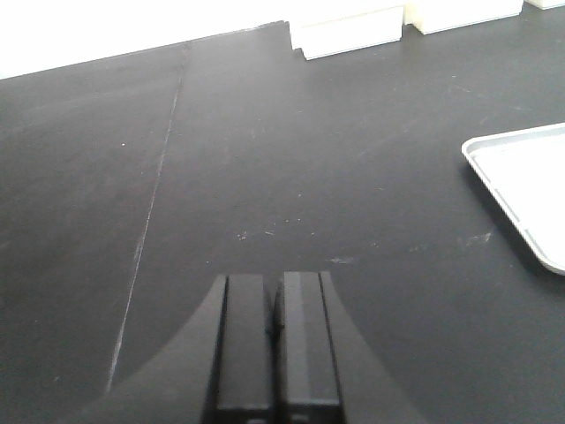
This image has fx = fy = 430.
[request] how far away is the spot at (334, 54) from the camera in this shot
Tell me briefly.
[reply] The range from the camera to the spot at (334, 54) is 58.3 cm.
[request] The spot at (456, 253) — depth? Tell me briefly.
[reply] Relative to the camera, the spot at (456, 253) sits at a depth of 27.9 cm.
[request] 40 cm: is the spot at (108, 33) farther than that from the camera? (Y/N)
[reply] Y.
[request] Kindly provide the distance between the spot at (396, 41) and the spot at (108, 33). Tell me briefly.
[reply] The real-world distance between the spot at (396, 41) and the spot at (108, 33) is approximately 48.0 cm.
